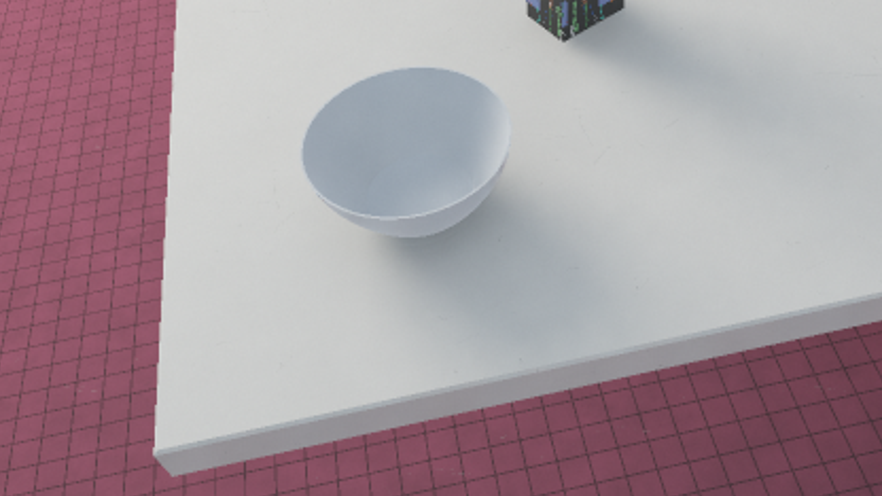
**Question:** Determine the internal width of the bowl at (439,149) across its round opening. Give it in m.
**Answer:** 0.122

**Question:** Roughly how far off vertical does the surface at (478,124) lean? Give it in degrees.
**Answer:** 30

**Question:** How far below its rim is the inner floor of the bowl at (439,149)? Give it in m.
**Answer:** 0.050

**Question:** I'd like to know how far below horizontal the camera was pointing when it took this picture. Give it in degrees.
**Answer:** 51

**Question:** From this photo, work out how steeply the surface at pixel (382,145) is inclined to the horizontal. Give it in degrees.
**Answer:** 53

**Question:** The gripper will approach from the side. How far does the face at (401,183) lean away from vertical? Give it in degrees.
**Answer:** 90

